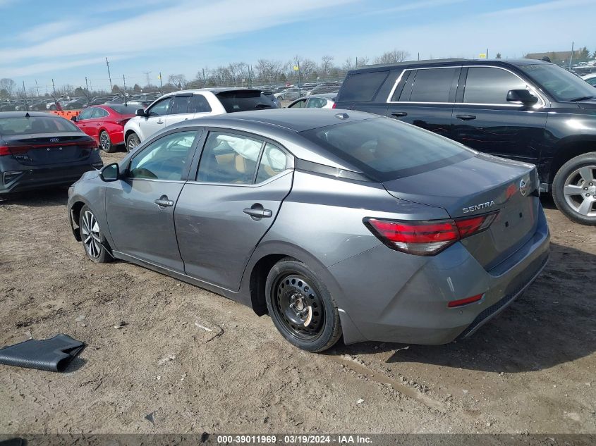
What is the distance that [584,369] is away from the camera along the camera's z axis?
308 centimetres

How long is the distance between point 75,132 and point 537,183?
7.87 m

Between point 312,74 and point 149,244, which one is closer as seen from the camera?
point 149,244

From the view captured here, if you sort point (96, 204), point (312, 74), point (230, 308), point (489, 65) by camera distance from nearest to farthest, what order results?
point (230, 308), point (96, 204), point (489, 65), point (312, 74)

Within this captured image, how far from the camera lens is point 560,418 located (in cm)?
267

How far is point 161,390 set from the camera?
3.13 m

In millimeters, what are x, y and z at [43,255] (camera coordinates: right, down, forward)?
(-2936, 374, 5762)

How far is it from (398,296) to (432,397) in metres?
0.65

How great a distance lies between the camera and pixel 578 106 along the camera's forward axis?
5.79 meters

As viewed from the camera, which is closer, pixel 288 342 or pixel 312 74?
pixel 288 342

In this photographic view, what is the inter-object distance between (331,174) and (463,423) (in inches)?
63.6

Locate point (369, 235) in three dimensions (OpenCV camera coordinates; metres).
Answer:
(0.41, 0.07, 2.84)

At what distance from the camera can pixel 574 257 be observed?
4840mm

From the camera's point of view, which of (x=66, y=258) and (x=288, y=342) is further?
(x=66, y=258)

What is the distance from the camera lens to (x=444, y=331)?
2820 millimetres

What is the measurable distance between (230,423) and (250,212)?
53.3 inches

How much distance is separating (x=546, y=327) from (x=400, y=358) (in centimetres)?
114

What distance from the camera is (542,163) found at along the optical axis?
602 cm

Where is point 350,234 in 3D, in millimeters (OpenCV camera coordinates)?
(303, 65, 2898)

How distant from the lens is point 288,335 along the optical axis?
353cm

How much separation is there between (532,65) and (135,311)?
5713 mm

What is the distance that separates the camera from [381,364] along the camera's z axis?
329 cm

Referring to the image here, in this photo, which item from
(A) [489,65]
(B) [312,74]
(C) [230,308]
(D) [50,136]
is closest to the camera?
(C) [230,308]
